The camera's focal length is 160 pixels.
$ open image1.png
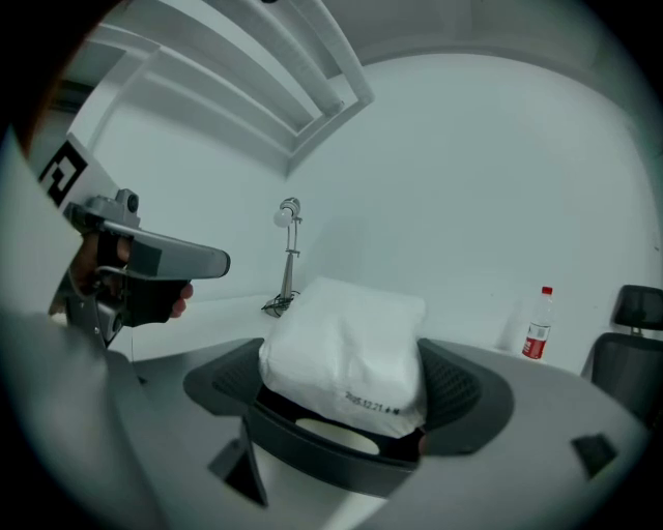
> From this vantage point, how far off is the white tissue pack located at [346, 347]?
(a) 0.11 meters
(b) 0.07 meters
(b)
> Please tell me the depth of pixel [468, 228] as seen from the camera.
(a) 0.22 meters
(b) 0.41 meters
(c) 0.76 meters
(b)
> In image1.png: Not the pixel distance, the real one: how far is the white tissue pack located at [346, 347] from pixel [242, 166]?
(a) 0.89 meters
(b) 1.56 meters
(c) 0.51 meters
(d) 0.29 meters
(a)
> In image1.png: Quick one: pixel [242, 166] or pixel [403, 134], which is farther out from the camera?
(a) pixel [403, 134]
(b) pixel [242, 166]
(b)
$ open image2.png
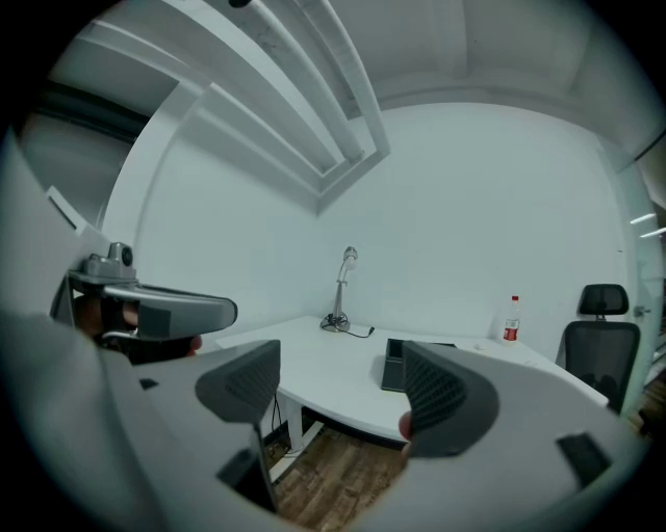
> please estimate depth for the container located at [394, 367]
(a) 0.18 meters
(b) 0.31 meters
(b)
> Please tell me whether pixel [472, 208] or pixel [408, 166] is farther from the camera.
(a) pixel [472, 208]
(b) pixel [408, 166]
(b)
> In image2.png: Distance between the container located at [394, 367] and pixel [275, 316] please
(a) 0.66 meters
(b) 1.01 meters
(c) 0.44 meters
(a)
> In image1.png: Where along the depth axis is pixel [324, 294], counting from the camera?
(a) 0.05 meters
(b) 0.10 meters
(b)
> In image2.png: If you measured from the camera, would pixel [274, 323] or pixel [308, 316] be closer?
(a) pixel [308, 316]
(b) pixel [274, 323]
(b)
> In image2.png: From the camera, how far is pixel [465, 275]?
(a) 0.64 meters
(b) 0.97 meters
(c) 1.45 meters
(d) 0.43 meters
(a)
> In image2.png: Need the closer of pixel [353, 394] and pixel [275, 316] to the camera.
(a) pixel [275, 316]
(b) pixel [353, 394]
(b)
